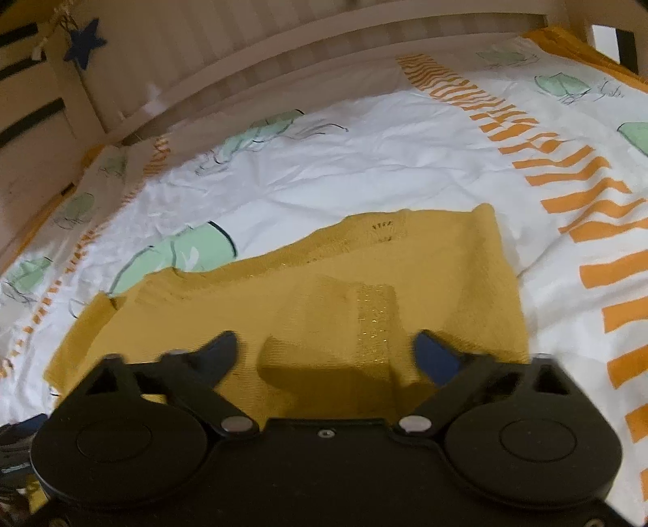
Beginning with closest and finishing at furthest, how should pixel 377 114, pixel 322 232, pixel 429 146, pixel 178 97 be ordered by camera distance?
pixel 322 232
pixel 429 146
pixel 377 114
pixel 178 97

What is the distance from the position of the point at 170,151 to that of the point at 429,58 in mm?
809

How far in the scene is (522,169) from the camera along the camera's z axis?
0.204 m

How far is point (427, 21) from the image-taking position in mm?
642

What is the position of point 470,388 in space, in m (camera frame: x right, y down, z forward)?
(0.037, 0.032, 0.067)

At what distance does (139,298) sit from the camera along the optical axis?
276 millimetres

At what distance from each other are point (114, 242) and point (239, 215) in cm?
35.3

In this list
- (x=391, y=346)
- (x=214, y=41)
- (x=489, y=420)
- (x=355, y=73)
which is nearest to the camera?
(x=489, y=420)

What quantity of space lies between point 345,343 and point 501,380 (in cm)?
8.5

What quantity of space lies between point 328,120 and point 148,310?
0.423 metres

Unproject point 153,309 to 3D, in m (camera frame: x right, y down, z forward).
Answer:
(-0.162, 0.040, 0.245)

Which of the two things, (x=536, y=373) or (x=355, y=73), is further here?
(x=355, y=73)

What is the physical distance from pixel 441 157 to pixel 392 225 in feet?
0.354

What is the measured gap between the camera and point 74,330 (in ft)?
0.798

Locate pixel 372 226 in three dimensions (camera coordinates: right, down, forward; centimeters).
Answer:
(3.1, -2.8, 21.0)

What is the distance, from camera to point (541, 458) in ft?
0.122

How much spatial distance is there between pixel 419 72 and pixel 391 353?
653mm

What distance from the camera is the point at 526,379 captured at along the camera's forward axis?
2.61 inches

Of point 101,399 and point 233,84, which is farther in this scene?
point 233,84

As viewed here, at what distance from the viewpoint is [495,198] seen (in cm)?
19.1

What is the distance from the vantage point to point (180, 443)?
1.83 inches

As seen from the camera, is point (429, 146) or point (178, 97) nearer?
point (429, 146)

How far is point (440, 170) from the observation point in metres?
0.237
